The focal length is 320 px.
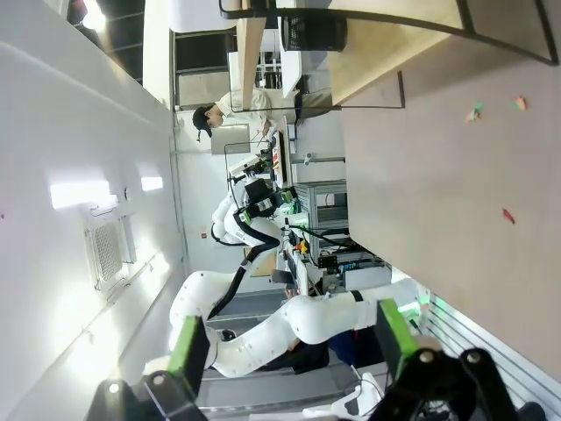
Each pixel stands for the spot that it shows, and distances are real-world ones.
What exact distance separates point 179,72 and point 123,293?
4.314 metres

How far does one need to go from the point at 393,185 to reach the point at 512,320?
43.7 cm

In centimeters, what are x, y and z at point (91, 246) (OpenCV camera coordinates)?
(-182.5, 29.6, 264.8)

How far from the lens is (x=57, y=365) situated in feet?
5.767

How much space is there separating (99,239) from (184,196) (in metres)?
3.316

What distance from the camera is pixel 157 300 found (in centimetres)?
420.5

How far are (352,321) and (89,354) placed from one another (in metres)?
2.522

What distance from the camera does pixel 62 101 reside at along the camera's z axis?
2.233 meters

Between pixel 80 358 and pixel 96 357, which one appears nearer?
pixel 80 358

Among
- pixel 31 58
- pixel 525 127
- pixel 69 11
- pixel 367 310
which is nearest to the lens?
pixel 525 127

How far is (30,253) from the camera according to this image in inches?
68.35

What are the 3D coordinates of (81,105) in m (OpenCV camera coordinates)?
(-2.001, -1.109, 2.586)

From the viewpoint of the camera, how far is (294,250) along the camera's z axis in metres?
2.911

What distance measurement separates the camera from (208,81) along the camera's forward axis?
5.571 metres

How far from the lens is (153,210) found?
4.544 metres

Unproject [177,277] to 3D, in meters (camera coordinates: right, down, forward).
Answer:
(-1.835, 1.089, 5.311)

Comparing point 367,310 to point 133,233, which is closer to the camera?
point 367,310

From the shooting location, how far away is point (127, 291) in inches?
127.97

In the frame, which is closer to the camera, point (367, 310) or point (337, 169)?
point (367, 310)

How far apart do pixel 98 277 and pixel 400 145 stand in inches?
116.90

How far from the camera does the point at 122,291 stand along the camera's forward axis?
3.114 metres

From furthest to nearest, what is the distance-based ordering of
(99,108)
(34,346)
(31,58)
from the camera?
(99,108) → (31,58) → (34,346)

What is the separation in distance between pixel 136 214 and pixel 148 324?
1.452 metres
